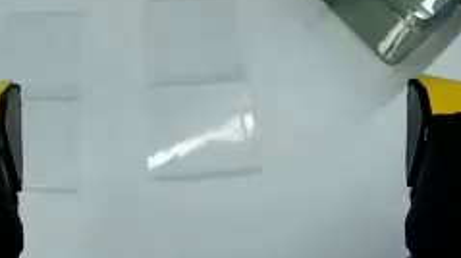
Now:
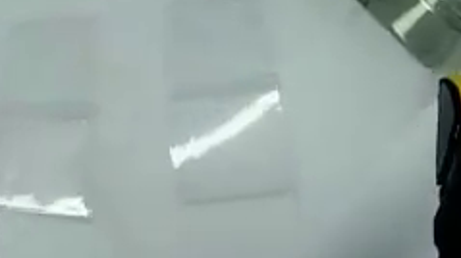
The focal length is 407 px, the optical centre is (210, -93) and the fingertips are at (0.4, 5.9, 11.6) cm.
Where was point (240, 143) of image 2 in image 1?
[212, 128]
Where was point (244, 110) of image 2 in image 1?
[215, 98]
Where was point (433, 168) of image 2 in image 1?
[401, 166]
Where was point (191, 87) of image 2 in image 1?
[167, 77]
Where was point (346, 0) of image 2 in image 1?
[314, 3]
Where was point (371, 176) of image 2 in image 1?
[335, 167]
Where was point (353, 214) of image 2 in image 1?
[319, 202]
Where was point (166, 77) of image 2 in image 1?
[144, 67]
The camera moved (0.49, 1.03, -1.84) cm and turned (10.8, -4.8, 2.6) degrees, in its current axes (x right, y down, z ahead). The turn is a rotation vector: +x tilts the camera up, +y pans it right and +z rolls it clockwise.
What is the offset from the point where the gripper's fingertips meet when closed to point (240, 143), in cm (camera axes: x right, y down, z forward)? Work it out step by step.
In image 1: (212, 128)
Lens distortion: too large to triangulate
Depth by eye ≈ 15.4 cm
Right of the camera ≈ 1.3 cm
Down from the camera ≈ 10.2 cm
Offset = (right, down, depth) - fingertips = (1.3, 10.2, 15.4) - (0.4, 5.9, 11.6) = (0.9, 4.3, 3.8) cm
Between the fingers? no
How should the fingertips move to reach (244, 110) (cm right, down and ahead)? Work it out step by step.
In image 1: (215, 98)
Lens distortion: too large to triangulate
Depth by eye ≈ 16.7 cm
Right of the camera ≈ 1.5 cm
Down from the camera ≈ 9.2 cm
Offset = (right, down, depth) - fingertips = (1.5, 9.2, 16.7) - (0.4, 5.9, 11.6) = (1.1, 3.3, 5.1) cm
Between the fingers? no
